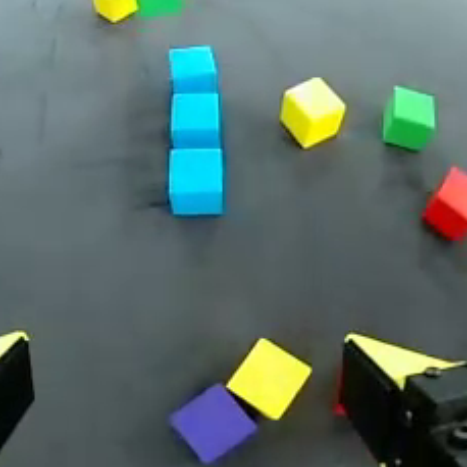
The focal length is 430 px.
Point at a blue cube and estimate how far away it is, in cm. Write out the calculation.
Pixel: (194, 166)
Edges: (196, 149), (196, 215)
Span in the image = 215 - 149 = 66 px
Physical span ≈ 3.9 cm
Depth = focal length · physical span / span in the image = 430 · 3.9 / 66 = 25.4 cm
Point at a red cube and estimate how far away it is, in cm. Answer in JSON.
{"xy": [457, 204], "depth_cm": 22.3}
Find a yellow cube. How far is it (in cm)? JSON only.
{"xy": [272, 374], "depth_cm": 18.7}
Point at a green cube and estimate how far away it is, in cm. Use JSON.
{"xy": [412, 109], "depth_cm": 26.1}
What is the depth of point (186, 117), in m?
0.27
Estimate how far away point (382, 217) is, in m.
0.26
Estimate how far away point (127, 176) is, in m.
0.28
